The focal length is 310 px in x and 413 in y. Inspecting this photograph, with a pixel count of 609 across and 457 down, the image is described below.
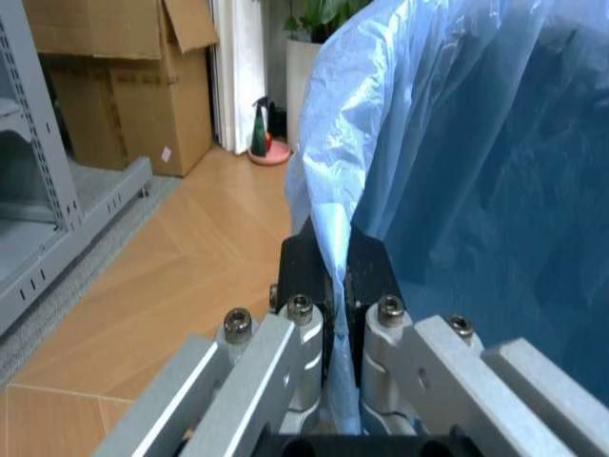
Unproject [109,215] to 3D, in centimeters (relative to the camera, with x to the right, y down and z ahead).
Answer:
(-64.8, -3.9, 103.7)

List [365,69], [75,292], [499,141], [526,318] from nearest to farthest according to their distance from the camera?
[365,69], [499,141], [526,318], [75,292]

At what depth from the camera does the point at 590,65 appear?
0.519ft

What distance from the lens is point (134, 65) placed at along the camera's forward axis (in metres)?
1.21

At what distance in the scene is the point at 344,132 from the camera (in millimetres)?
106

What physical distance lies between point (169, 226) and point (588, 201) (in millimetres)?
1119

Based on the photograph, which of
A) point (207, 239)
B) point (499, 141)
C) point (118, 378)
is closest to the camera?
point (499, 141)

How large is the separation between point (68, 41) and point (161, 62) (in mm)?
341

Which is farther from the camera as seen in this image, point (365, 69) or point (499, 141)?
point (499, 141)

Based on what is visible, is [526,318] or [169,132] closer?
[526,318]

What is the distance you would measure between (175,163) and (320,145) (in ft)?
4.52

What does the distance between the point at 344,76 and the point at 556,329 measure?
21.2 cm

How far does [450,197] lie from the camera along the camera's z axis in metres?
0.22

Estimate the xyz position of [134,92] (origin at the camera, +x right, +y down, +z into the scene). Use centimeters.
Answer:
(-68.0, -42.1, 124.9)

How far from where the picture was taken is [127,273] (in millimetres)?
908

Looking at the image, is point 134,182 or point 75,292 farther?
point 134,182

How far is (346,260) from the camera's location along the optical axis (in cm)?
11.0

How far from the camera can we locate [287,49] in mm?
1477

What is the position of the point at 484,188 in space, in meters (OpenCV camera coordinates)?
(0.127, -0.022, 0.213)

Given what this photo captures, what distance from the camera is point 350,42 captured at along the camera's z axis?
121mm

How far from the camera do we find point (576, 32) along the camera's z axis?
154mm

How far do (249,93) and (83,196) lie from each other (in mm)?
788

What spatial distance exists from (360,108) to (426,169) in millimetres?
120
